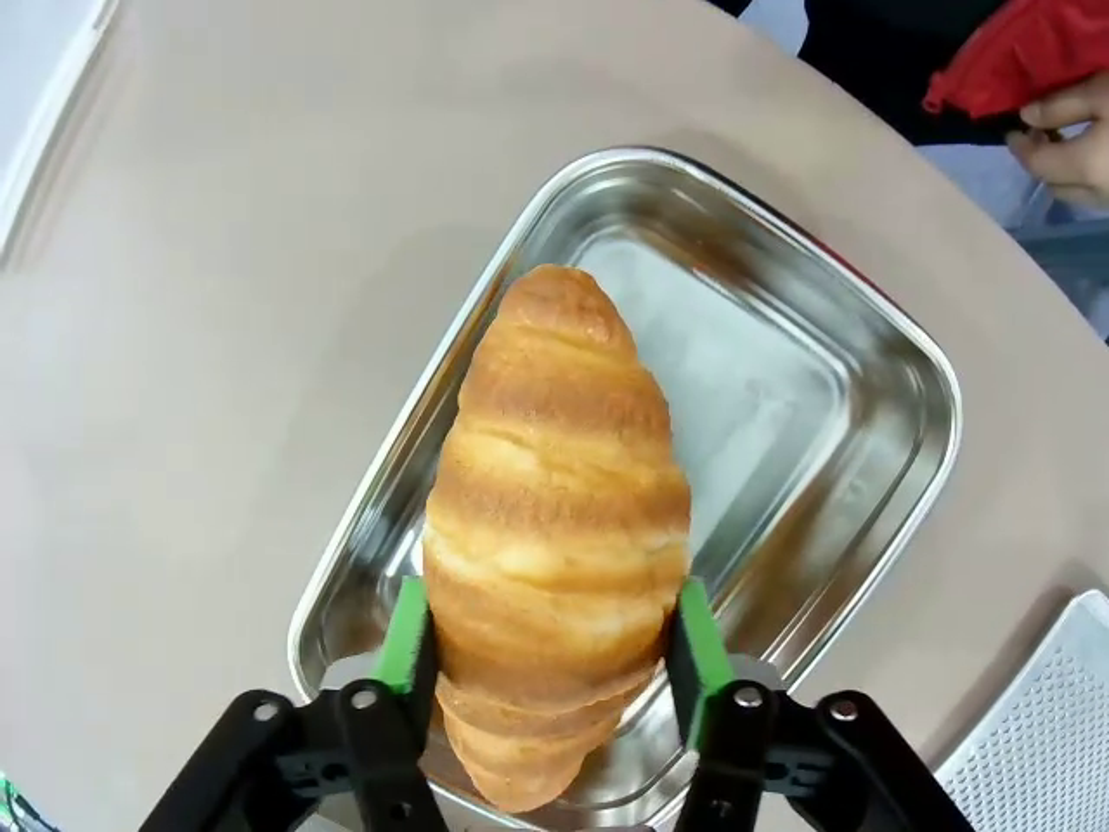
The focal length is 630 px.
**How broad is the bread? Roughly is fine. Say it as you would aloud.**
fifty-five millimetres

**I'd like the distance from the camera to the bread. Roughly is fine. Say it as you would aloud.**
one hundred sixteen millimetres

